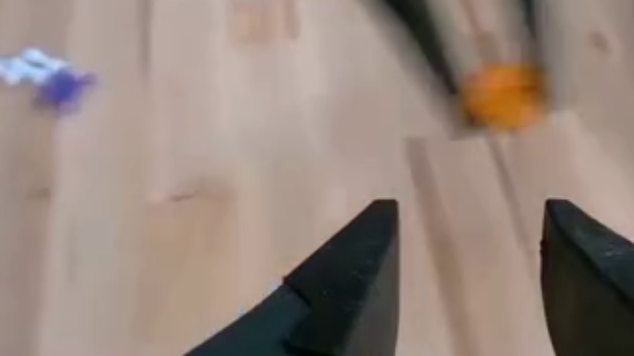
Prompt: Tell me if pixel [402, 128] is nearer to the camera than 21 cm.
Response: No

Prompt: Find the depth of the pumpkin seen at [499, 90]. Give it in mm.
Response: 188

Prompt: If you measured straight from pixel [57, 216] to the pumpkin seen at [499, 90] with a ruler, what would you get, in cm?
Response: 23.6

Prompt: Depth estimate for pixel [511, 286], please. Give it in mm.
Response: 287

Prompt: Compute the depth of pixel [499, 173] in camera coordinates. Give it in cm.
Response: 31.6

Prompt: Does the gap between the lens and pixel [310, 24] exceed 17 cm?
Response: Yes

